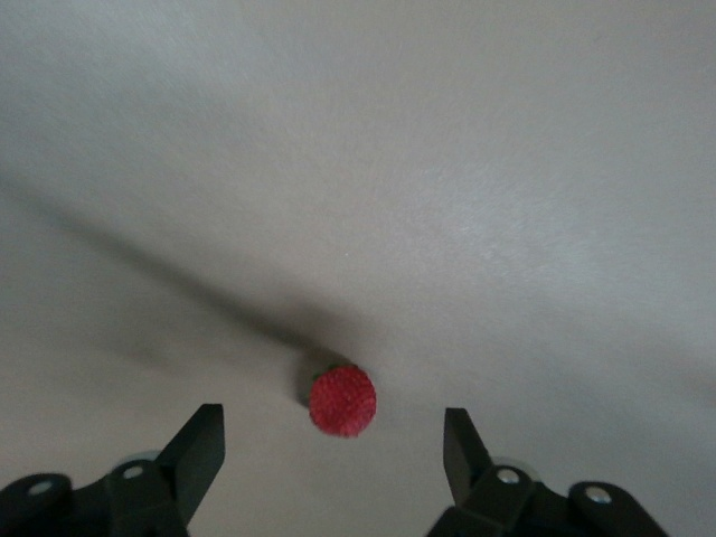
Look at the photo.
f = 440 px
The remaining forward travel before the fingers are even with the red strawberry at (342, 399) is 0.8 in.
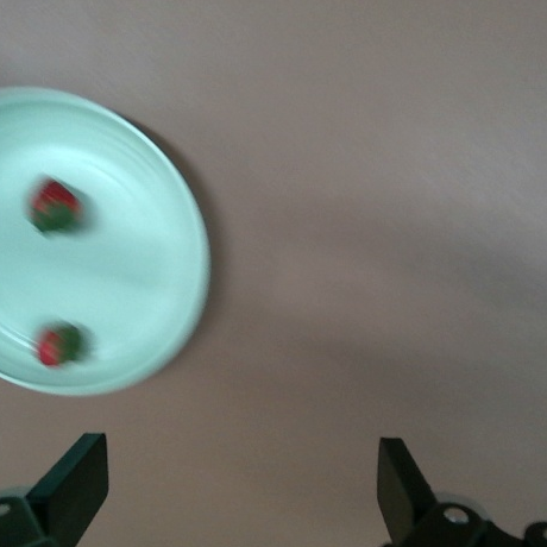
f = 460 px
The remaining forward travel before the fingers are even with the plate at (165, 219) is 5.9 in.
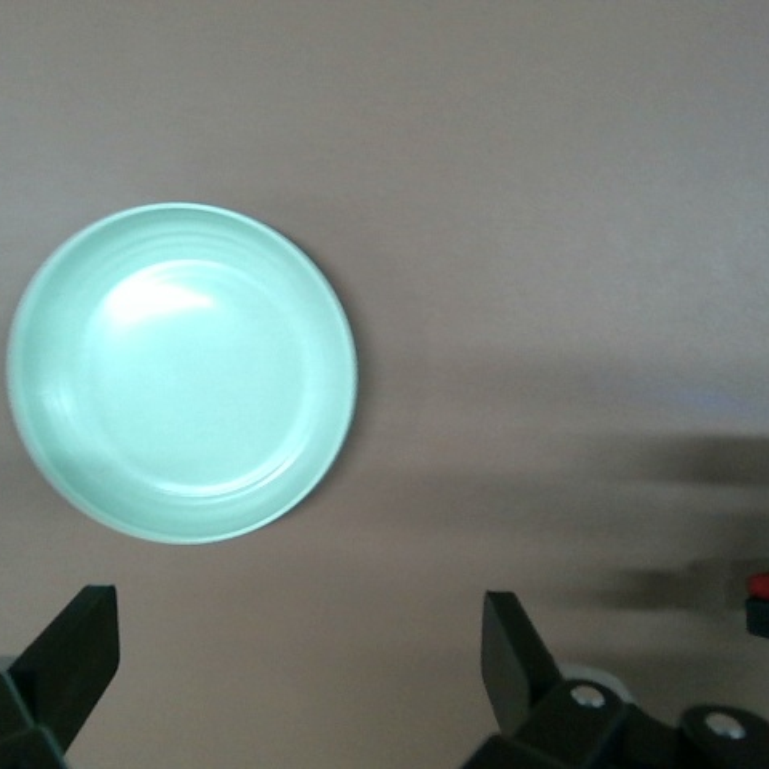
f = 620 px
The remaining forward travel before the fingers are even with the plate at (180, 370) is 8.6 in.
